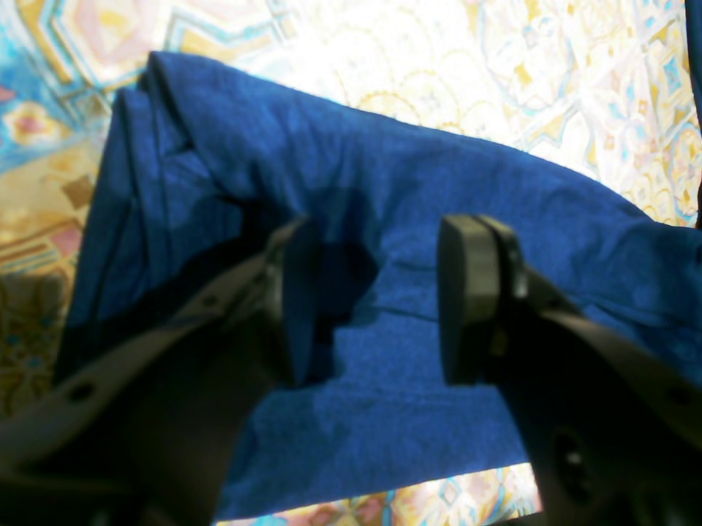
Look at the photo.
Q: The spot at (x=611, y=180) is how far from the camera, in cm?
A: around 27.3 cm
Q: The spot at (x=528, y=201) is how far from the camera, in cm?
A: around 22.0 cm
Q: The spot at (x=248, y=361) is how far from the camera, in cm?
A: around 9.2 cm
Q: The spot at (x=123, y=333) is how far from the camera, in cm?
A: around 13.5 cm
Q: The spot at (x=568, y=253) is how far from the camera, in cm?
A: around 23.4 cm
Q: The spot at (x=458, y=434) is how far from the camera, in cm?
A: around 20.4 cm
